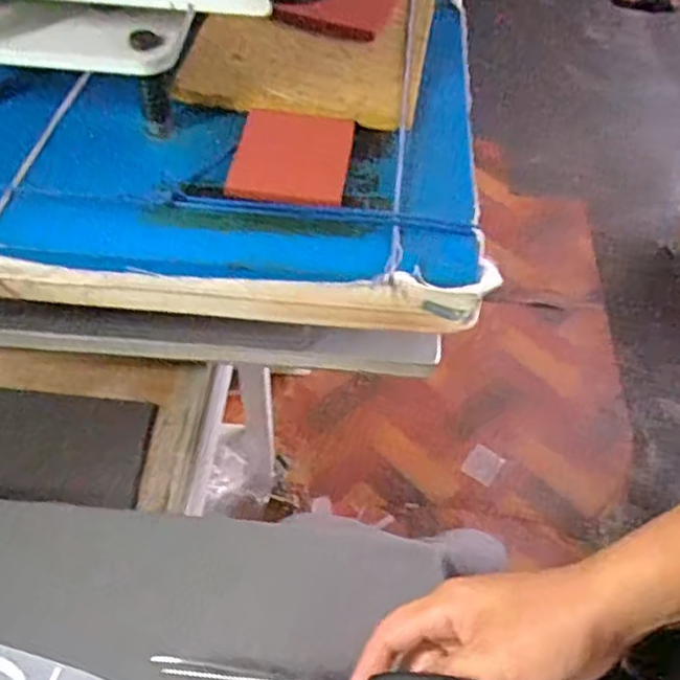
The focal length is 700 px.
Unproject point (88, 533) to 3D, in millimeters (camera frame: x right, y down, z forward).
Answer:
(-162, 125, 449)

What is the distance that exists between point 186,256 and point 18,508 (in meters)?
0.200

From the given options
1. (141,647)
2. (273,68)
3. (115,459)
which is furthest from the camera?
(115,459)

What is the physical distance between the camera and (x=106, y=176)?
47.2cm

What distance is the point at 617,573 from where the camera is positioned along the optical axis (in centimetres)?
35.4

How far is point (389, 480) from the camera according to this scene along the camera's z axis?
59.39 inches

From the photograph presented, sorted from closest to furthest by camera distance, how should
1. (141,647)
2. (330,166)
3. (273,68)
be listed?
(141,647) < (330,166) < (273,68)

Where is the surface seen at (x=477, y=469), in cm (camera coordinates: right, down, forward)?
(30.3, 28.5, 153.5)

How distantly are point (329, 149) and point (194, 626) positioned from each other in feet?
1.089

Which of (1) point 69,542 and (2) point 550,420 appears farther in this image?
(2) point 550,420

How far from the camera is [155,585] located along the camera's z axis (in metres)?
0.431

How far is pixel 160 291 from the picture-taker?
1.495ft

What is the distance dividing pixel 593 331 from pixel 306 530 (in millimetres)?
1548

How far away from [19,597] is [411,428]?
1190 millimetres

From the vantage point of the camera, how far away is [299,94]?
0.537m

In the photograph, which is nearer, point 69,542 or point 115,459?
point 69,542

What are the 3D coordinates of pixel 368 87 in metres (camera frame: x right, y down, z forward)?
(0.023, -0.199, 0.547)

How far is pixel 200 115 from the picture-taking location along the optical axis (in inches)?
20.68

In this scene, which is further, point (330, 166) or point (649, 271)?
point (649, 271)

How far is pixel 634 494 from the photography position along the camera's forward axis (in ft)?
5.074

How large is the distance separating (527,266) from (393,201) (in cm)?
156.2

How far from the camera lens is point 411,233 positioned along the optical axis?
45.6 cm

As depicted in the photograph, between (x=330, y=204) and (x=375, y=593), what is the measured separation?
255mm
